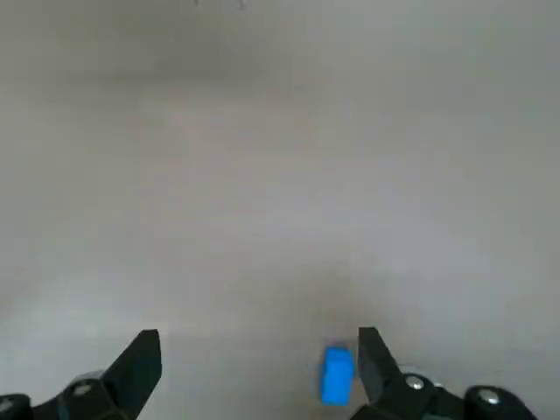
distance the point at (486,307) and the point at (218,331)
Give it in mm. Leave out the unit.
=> 215
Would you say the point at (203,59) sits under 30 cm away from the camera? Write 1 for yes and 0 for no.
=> 1
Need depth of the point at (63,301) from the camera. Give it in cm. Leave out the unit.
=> 26.0
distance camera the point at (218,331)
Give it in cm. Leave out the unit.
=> 27.0
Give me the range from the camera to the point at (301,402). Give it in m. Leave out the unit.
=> 0.290
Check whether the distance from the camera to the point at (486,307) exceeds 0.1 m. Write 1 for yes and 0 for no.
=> 1
